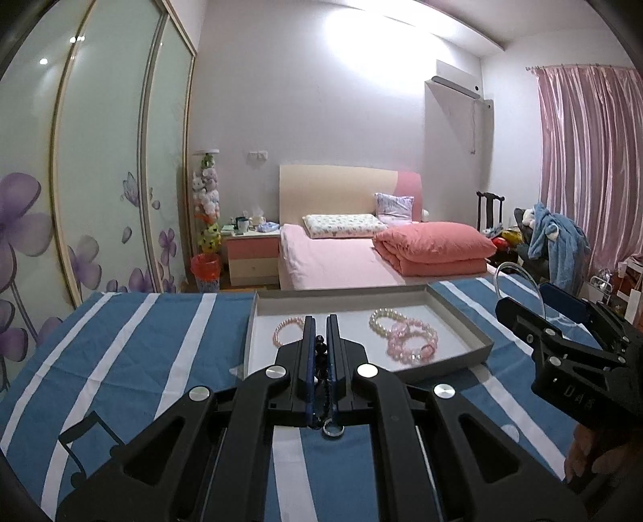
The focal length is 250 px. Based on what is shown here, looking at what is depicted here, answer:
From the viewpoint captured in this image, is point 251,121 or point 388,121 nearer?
point 251,121

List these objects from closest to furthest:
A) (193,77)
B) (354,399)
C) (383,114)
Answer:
(354,399)
(193,77)
(383,114)

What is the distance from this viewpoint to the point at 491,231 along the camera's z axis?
2136mm

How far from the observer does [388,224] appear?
82.27 inches

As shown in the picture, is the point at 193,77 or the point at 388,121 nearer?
the point at 193,77

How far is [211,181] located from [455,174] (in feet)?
8.686

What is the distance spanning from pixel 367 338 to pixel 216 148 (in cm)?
219.9

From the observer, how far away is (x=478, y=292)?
0.490 metres

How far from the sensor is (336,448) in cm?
18.1

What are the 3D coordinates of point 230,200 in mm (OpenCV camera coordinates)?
(-824, -556, 2129)

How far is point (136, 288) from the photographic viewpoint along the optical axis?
113.4cm

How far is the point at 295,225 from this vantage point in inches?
87.80

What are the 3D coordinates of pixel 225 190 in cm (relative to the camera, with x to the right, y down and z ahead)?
(-87.2, -63.8, 208.8)

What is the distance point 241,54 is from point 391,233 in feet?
7.079

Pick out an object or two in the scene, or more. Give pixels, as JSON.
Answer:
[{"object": "dark beaded strand", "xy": [320, 353]}]

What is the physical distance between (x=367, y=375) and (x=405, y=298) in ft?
1.309

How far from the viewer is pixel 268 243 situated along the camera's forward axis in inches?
78.26

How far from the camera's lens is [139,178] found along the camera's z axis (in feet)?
3.706
